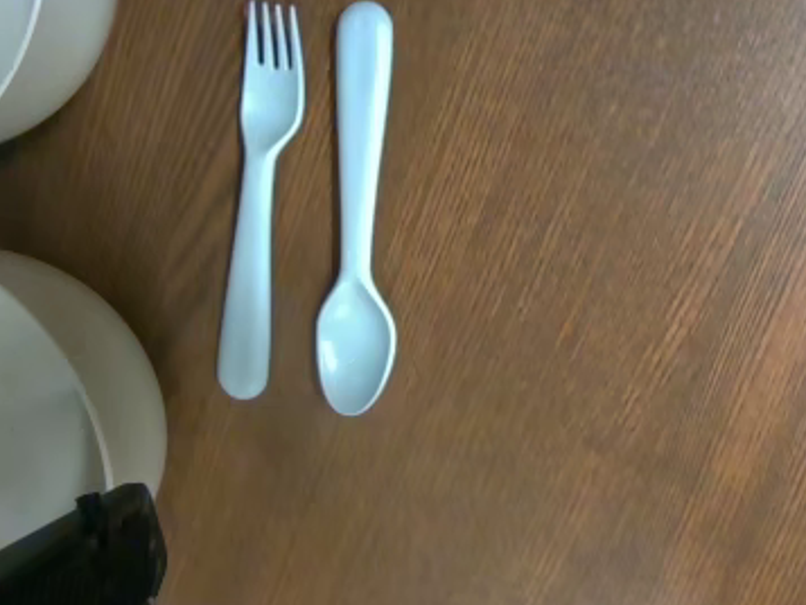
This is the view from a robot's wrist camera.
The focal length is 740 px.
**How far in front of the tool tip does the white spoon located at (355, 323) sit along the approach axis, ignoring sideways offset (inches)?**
roughly 7.3 in

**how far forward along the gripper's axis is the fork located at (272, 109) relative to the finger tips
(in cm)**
roughly 21.3 cm

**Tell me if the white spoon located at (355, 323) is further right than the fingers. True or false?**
false

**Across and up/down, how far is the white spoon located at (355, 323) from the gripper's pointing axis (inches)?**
left 2.5 in and down 3.0 in

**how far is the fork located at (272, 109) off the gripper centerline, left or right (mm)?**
left 96 mm

